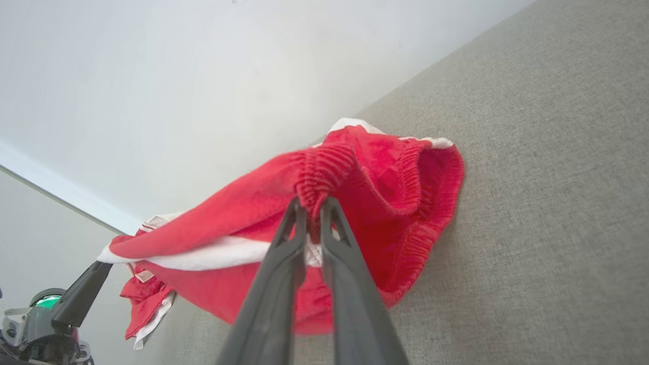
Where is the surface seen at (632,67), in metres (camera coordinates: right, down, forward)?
(0.190, -0.071, 0.164)

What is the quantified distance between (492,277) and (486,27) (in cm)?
43.8

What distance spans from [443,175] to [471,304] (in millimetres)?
88

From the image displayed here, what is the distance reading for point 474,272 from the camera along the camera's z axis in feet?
0.539

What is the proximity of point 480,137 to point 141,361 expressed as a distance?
0.558 m

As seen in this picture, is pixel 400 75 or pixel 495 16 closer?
pixel 495 16

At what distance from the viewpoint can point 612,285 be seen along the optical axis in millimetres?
122

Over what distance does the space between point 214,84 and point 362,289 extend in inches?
24.96

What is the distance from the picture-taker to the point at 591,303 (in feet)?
0.406

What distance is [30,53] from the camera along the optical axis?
2.074ft

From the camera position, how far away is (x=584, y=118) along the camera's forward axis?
0.549ft

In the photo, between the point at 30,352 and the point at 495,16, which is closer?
the point at 30,352

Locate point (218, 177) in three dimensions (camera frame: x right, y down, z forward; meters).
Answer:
(-0.311, -0.014, 0.828)

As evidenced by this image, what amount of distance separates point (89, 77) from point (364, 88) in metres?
0.653

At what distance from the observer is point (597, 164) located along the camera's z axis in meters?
0.149

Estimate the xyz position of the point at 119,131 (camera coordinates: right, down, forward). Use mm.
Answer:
(-566, -139, 760)

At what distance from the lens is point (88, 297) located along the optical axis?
0.890 feet

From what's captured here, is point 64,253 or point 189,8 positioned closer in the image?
point 189,8

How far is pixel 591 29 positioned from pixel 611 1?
1.42 inches

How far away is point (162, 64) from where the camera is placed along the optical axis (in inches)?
23.09

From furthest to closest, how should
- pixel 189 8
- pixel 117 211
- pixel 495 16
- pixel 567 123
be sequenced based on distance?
pixel 117 211, pixel 189 8, pixel 495 16, pixel 567 123

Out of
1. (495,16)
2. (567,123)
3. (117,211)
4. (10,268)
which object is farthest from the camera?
(117,211)

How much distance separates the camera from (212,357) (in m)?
0.297
